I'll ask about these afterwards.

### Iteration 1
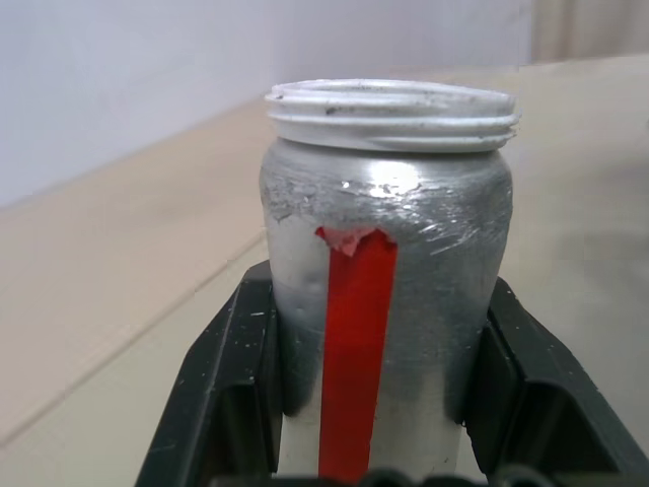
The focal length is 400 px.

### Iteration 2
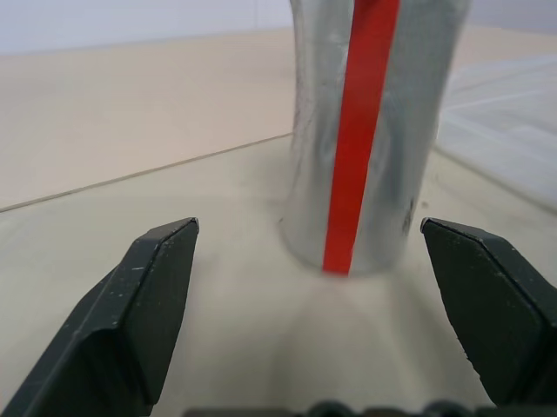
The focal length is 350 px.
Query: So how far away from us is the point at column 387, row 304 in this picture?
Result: Approximately 115 millimetres.
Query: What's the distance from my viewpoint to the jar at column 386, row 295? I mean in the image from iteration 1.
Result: I'd estimate 59 millimetres.
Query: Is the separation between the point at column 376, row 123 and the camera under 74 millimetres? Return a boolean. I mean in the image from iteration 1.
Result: True
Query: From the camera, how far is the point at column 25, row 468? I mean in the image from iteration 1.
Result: Looks like 158 millimetres.
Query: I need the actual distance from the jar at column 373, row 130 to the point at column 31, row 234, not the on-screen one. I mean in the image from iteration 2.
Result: About 150 millimetres apart.
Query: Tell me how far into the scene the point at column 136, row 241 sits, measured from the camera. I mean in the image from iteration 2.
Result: The point at column 136, row 241 sits about 77 millimetres away.
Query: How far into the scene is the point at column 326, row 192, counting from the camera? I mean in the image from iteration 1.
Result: Its depth is about 59 millimetres.
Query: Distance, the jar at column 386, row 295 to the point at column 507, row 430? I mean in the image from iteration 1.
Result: That's roughly 30 millimetres.
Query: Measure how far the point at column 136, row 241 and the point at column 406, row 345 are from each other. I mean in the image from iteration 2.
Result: roughly 83 millimetres
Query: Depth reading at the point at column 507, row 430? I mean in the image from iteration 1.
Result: Roughly 63 millimetres.
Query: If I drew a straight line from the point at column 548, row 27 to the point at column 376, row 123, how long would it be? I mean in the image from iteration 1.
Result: Looks like 1025 millimetres.
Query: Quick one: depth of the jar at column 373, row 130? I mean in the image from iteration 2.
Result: Depth: 94 millimetres.
